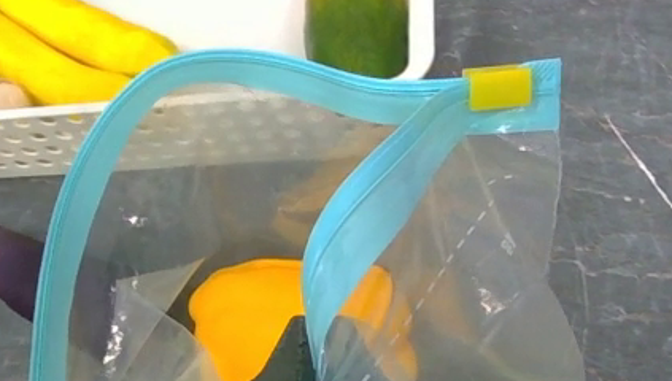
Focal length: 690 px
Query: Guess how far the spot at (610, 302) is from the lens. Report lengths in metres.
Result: about 0.336m
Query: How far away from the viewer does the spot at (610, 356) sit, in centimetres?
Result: about 32.5cm
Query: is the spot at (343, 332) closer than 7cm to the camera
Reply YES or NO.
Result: NO
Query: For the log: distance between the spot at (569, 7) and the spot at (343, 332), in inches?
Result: about 13.9in
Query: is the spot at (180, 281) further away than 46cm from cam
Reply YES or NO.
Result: NO
